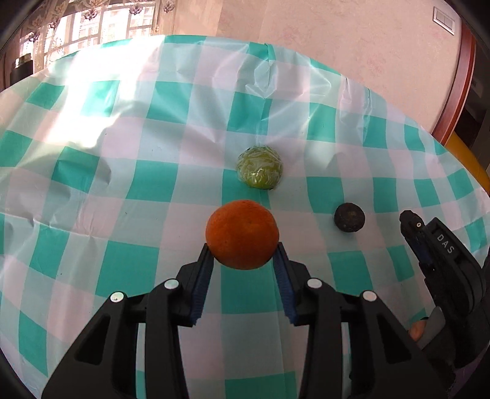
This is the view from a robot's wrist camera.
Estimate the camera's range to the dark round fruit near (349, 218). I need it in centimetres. 20.3
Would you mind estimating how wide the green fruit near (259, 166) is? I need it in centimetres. 5.6
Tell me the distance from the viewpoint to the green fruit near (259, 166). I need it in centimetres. 21.4
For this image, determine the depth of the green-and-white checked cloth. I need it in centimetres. 19.8
